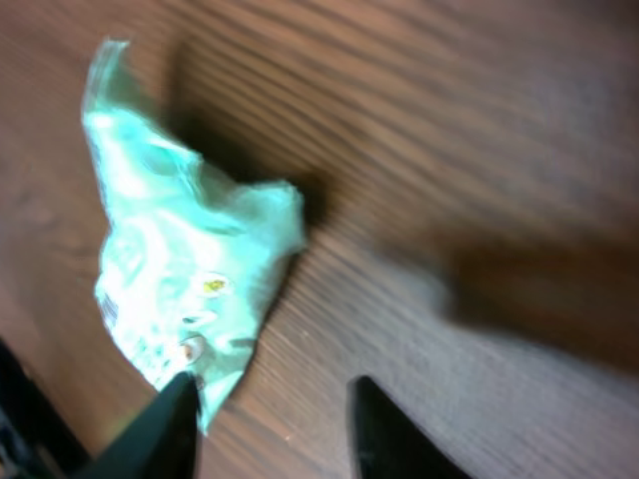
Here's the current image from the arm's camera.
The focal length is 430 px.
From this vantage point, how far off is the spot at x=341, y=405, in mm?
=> 138
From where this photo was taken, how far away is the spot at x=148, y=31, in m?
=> 0.134
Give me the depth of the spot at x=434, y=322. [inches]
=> 4.3
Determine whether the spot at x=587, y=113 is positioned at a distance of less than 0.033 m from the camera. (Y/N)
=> N
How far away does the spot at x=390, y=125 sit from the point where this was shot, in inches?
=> 3.9
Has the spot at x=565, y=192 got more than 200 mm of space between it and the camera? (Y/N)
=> N
